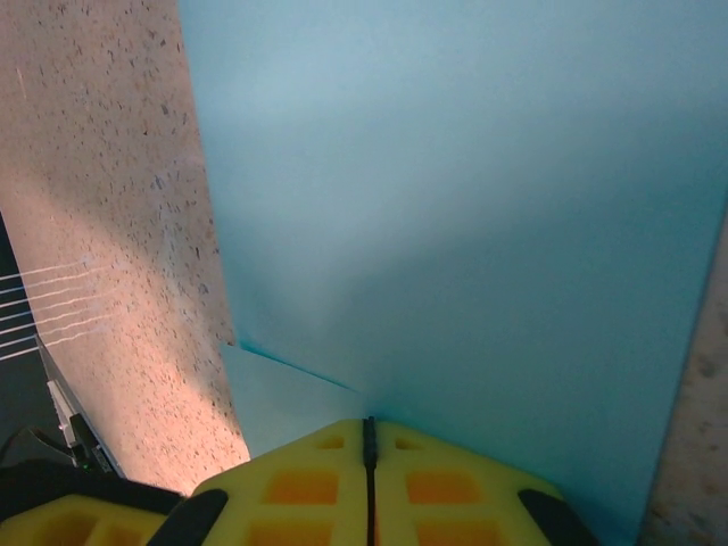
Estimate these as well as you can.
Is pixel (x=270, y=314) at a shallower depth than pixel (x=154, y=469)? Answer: Yes
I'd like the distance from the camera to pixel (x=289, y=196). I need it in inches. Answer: 3.7
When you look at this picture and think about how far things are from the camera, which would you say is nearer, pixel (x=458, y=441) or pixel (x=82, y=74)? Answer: pixel (x=458, y=441)
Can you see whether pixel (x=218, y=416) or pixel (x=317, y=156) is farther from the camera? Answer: pixel (x=218, y=416)
